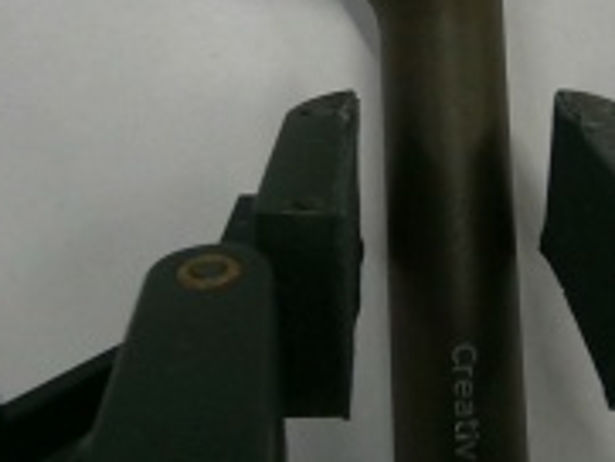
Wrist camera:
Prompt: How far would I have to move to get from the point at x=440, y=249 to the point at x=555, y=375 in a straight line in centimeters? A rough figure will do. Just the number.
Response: 4

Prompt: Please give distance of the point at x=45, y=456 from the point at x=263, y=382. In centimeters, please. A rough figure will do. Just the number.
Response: 2

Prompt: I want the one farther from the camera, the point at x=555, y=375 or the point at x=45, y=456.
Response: point at x=555, y=375

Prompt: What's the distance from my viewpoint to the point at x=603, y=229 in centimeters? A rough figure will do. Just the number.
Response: 8

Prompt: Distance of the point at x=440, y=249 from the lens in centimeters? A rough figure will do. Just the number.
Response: 9

